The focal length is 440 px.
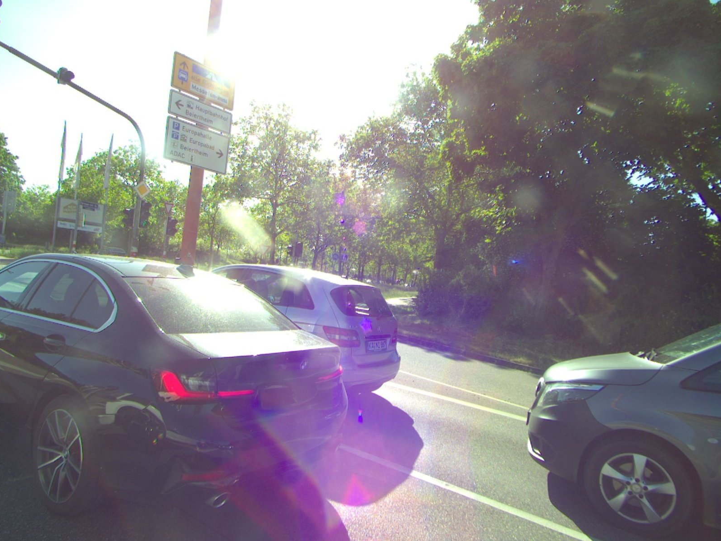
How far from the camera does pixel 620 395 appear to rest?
3446mm

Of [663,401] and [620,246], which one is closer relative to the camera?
[663,401]

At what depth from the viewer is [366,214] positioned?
101ft

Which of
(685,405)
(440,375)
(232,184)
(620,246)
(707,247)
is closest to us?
(685,405)

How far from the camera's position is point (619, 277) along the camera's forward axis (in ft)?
46.7

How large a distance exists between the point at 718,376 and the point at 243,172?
34.1 m

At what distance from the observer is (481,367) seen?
34.2ft

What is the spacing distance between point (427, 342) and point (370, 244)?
58.3 ft

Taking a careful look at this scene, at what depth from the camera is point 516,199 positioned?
12228 mm

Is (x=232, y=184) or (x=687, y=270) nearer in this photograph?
(x=687, y=270)

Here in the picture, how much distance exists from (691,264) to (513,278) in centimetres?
536

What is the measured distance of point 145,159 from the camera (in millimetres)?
41064

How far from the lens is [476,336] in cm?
1442

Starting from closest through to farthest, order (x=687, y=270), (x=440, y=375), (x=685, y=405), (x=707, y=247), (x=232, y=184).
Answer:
(x=685, y=405) → (x=440, y=375) → (x=707, y=247) → (x=687, y=270) → (x=232, y=184)

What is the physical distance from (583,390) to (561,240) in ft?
34.2

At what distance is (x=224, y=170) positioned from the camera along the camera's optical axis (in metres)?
13.7

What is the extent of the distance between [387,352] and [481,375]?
14.0 ft

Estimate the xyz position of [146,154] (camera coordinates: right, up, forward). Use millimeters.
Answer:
(-19381, 10046, 39904)

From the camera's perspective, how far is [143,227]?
13.4m

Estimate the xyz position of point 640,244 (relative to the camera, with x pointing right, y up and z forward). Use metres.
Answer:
(9.35, 0.82, 15.21)

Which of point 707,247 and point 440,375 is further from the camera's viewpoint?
point 707,247

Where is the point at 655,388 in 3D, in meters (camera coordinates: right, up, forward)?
(2.19, -0.85, 3.36)

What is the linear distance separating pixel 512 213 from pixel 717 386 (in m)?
10.5
